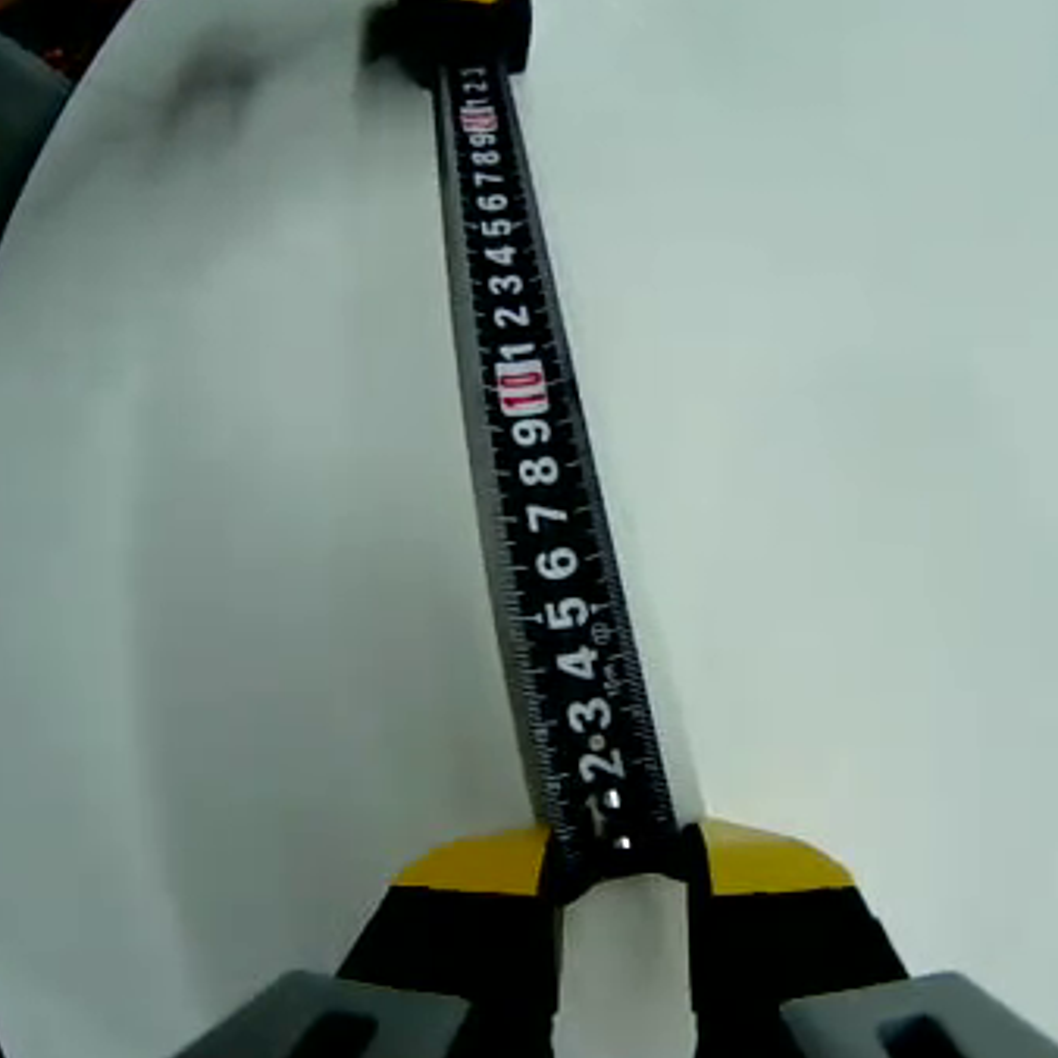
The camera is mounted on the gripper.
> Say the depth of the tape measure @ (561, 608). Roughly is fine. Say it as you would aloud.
twelve centimetres
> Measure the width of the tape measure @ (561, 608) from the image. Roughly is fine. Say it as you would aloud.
two centimetres
